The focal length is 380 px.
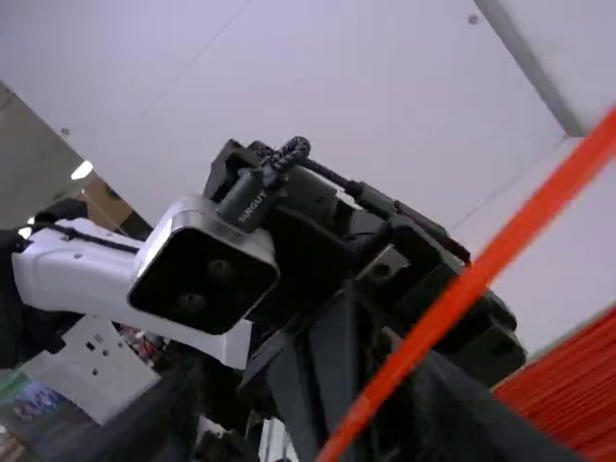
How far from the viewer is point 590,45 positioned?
58.3 cm

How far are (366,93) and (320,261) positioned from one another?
645 mm

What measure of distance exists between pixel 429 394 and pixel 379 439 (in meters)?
0.03

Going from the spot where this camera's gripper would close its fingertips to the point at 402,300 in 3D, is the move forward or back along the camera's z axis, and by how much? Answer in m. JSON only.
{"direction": "forward", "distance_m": 0.050}

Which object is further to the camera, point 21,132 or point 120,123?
point 21,132

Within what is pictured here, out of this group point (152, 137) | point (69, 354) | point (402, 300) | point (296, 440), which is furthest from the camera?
point (152, 137)

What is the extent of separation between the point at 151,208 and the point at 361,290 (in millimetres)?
727

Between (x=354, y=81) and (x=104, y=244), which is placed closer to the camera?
(x=104, y=244)

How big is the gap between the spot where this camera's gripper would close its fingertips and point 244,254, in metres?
0.05

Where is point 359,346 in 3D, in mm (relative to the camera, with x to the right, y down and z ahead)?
(16, 35, 119)

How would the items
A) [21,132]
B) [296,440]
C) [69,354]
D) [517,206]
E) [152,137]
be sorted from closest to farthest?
1. [296,440]
2. [69,354]
3. [517,206]
4. [152,137]
5. [21,132]

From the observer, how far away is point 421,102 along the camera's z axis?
72.8 cm

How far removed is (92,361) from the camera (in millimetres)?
328

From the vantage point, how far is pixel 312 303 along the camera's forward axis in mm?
158

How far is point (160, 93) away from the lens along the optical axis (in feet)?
2.33

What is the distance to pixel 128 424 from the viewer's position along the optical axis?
2.43 inches

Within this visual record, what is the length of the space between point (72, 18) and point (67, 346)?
0.64 m

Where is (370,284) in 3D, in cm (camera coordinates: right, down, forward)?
(2.3, 1.9, 14.6)

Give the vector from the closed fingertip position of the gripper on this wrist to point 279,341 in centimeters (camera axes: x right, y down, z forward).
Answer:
(-1.3, 1.0, 6.4)

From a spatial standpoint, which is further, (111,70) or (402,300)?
(111,70)

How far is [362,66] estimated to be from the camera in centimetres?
70.8

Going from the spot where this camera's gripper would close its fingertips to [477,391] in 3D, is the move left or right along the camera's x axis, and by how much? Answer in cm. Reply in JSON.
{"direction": "right", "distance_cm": 3.1}

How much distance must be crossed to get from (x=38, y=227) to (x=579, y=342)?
1.727 feet

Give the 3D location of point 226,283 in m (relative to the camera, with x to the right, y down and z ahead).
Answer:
(-0.029, 0.017, 0.131)

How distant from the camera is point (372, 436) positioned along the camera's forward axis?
98mm

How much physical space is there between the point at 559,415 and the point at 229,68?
71.0 cm

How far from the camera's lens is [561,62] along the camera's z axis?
0.66m
